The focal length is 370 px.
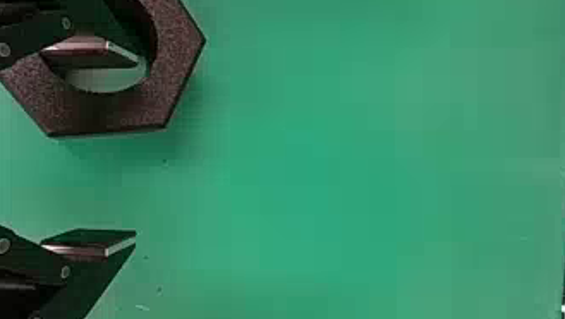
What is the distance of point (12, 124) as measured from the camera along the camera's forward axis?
212 millimetres

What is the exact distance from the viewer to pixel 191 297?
252 mm

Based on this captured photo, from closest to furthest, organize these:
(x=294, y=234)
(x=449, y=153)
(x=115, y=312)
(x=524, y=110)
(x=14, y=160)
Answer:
(x=14, y=160) < (x=115, y=312) < (x=294, y=234) < (x=449, y=153) < (x=524, y=110)

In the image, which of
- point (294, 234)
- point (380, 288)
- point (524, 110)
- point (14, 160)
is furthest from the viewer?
point (524, 110)

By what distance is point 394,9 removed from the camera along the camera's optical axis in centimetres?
31.6

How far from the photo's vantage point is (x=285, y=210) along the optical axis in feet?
0.917

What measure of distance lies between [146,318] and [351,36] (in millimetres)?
254

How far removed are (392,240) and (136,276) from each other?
0.691 ft

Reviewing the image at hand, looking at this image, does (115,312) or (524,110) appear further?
(524,110)

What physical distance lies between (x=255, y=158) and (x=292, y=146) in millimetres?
31

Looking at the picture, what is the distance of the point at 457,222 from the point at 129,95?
1.052ft

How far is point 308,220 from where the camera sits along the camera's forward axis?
0.945 feet

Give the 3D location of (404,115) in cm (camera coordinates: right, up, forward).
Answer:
(10.9, 3.9, 32.7)

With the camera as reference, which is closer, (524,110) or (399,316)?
(399,316)

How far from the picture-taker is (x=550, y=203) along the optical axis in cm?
42.1

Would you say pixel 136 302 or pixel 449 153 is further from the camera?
pixel 449 153

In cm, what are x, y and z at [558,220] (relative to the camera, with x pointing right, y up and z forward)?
(32.8, -7.3, 42.6)

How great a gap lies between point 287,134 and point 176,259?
0.116 metres

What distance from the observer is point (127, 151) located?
235 millimetres

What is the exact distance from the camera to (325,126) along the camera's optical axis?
0.957 feet

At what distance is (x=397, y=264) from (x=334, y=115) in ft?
0.490

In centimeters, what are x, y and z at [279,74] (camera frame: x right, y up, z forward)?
(-0.2, 6.3, 27.4)

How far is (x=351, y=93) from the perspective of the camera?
300mm
